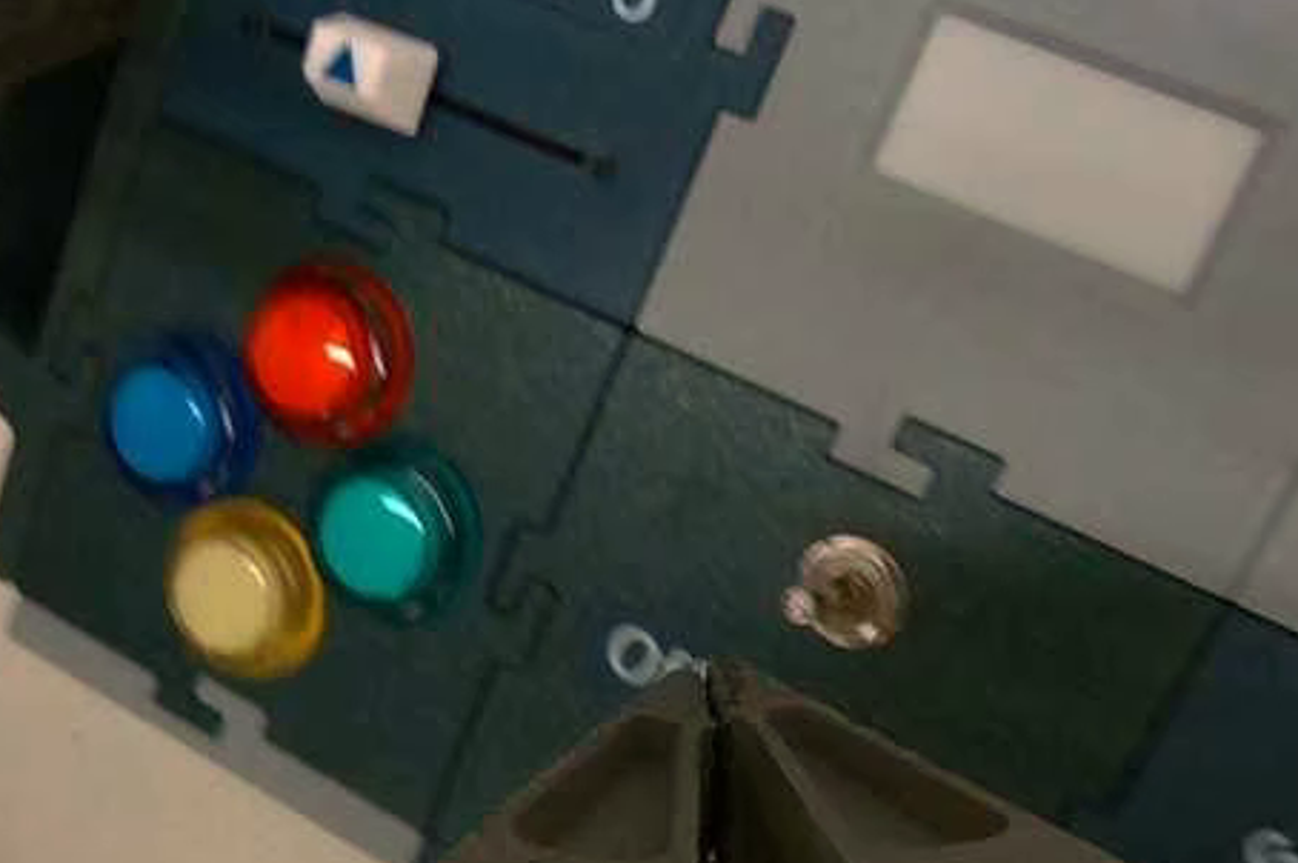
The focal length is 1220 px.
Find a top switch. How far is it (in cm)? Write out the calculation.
Pixel: (844, 590)
Edges: (799, 567), (904, 619)
Size in the image = sqrt((904 - 799)**2 + (619 - 567)**2) = 117 px
True size ~ 1.9 cm
Depth = focal length * true size / size in the image = 1220 * 1.9 / 117 = 19.8 cm
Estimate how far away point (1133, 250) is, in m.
0.178
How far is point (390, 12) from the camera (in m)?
0.207
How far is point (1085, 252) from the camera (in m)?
0.180
